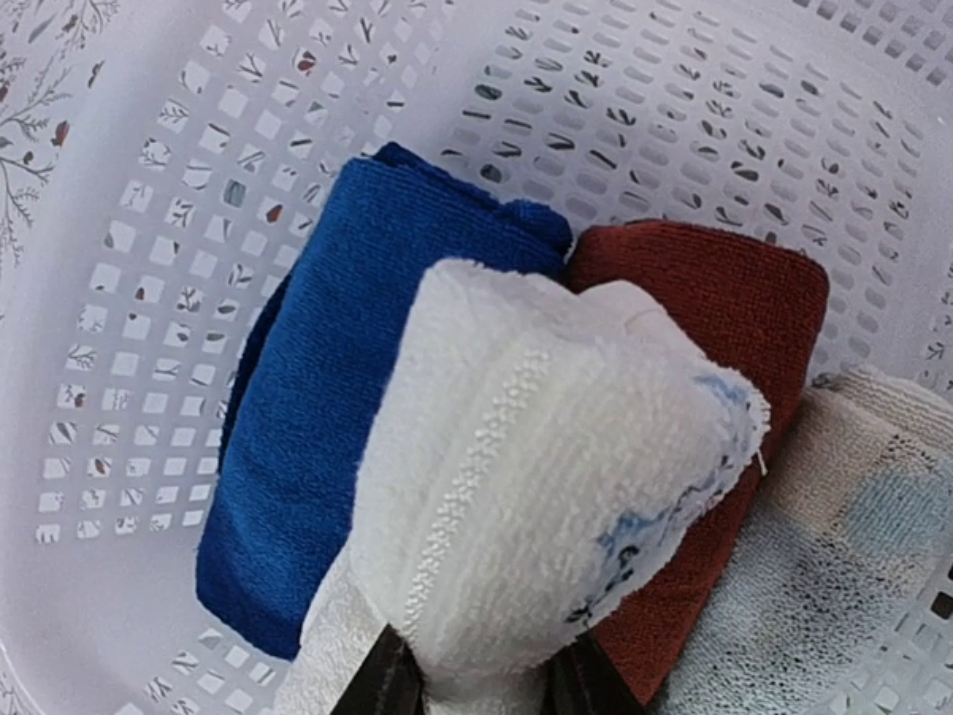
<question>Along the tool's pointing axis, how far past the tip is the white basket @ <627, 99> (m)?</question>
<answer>~0.131 m</answer>
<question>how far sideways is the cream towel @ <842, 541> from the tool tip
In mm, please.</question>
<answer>Right: 83 mm</answer>
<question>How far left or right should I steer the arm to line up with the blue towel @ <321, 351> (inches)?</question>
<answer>Left: 1.6 in</answer>
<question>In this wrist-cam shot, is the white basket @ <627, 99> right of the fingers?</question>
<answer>Yes</answer>
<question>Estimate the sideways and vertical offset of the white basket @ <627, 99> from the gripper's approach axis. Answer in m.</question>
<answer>Right: 0.052 m, then up: 0.096 m</answer>
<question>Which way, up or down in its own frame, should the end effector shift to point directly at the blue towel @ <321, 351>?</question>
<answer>Up</answer>
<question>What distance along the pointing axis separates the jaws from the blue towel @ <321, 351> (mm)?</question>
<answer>~58 mm</answer>
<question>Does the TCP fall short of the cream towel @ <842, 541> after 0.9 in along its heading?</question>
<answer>No</answer>
